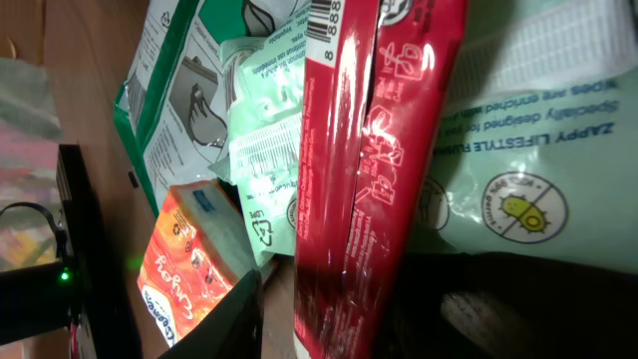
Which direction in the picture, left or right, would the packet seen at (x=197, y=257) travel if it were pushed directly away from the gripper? Left
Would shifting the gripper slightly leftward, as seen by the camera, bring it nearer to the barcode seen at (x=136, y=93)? Yes
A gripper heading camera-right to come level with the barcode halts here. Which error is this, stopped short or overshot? Overshot
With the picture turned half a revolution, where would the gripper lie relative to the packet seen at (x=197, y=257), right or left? Left
